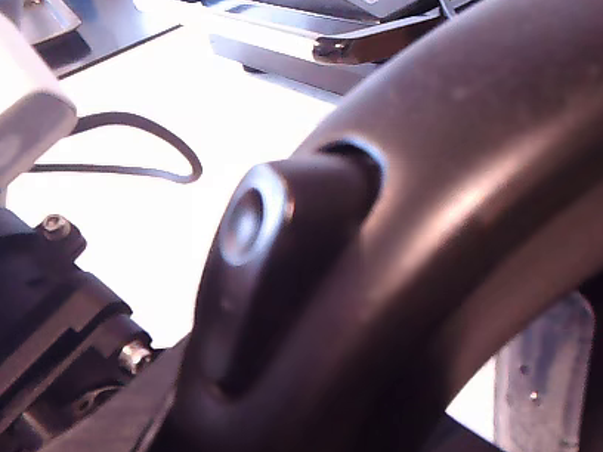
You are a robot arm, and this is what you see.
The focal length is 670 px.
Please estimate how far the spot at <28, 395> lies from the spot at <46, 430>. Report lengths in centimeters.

Around 0.9 cm.

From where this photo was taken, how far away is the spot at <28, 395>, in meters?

It's roughly 0.148 m from the lens.

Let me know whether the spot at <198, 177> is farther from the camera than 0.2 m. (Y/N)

Y

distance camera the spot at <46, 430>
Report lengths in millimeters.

It's roughly 150 mm from the lens.

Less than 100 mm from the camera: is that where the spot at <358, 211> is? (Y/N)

Y

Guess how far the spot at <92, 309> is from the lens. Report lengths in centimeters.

That's 16.1 cm.

